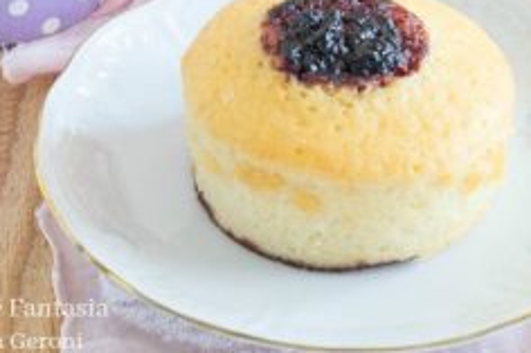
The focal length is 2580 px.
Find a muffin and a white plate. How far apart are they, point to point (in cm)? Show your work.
Muffin: at (345, 122), depth ≈ 68.1 cm
White plate: at (374, 306), depth ≈ 67.6 cm
Difference in the image plane ≈ 4.9 cm
Depth difference = 68.1 − 67.6 = 0.5 cm
Total distance = √(difference in the image plane² + depth difference²) = √(4.9² + 0.5²) = 4.9 cm
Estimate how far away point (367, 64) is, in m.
0.691
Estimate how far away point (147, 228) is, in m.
0.698
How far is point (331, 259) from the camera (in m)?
0.688
